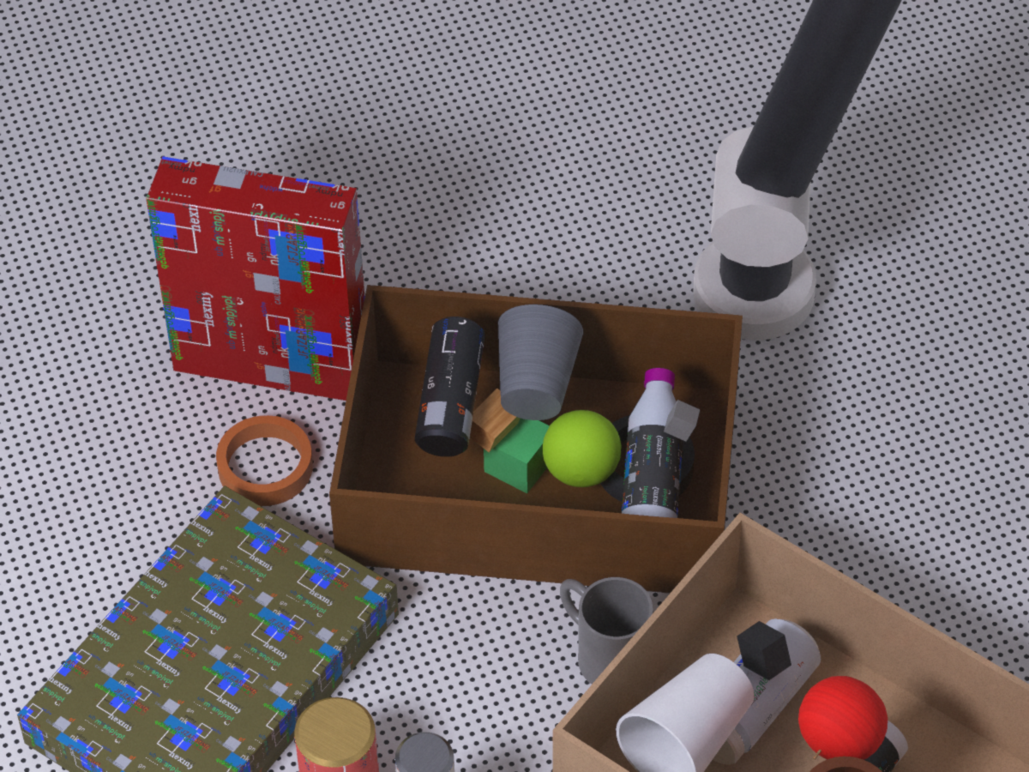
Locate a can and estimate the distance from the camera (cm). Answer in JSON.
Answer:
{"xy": [449, 387], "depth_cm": 305.0}

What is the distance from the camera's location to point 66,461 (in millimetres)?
3169

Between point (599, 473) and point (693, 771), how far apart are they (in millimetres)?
357

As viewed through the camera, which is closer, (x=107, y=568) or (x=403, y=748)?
(x=403, y=748)

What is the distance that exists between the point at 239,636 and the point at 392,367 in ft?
1.281

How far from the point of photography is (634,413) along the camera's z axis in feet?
10.155

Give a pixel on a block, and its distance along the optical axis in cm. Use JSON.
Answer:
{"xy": [519, 455], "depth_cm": 310.1}

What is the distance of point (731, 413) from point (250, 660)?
52.6 centimetres

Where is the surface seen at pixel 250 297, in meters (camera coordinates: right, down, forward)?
(-0.263, -0.088, 3.107)

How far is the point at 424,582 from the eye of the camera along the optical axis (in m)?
3.076

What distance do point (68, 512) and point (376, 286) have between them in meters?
0.384

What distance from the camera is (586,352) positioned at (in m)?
3.189

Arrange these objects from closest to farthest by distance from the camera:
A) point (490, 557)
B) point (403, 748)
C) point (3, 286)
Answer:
point (403, 748), point (490, 557), point (3, 286)

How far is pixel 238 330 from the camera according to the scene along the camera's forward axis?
10.355 ft

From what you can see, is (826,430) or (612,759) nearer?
(612,759)

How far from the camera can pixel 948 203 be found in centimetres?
336.6

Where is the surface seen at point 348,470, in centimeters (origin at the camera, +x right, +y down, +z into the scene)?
(-16.4, 8.3, 307.4)

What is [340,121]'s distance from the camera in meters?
3.447

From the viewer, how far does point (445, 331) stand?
10.113ft
